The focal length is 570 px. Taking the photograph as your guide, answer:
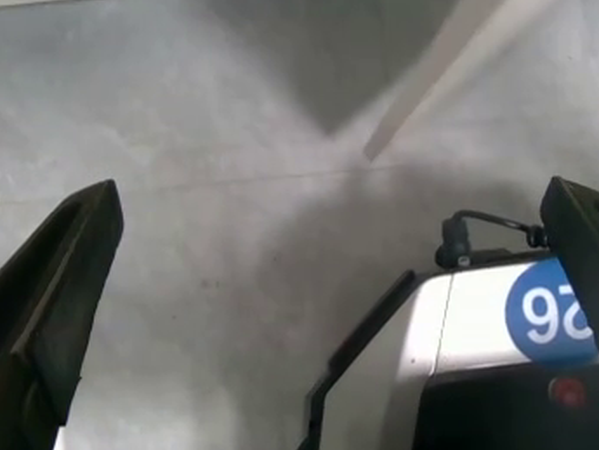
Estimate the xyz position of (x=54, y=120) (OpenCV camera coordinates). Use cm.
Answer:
(-33.7, -14.3, 77.1)

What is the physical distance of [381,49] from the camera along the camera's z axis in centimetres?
77.2

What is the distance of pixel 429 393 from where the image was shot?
0.51 metres

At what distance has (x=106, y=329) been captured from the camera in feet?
2.49

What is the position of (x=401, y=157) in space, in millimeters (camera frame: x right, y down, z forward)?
(138, -92, 765)

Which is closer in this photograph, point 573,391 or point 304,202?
point 573,391

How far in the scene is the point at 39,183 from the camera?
76.8 centimetres

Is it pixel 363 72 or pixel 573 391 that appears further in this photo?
pixel 363 72

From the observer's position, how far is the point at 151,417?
755 mm

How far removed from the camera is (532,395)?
1.658 feet

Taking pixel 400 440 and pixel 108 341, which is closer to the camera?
pixel 400 440

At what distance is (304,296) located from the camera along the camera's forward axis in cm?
75.8

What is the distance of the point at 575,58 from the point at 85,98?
2.207 ft

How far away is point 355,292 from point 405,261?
7.9 cm

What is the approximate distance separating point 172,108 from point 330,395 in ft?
1.48

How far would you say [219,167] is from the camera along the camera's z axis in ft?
2.52

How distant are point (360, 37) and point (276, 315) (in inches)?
15.51

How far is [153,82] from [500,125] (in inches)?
18.76

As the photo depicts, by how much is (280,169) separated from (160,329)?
0.883 ft

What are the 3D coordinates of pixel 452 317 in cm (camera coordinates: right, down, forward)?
(13.7, 8.3, 50.8)

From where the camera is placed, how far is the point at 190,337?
0.76m
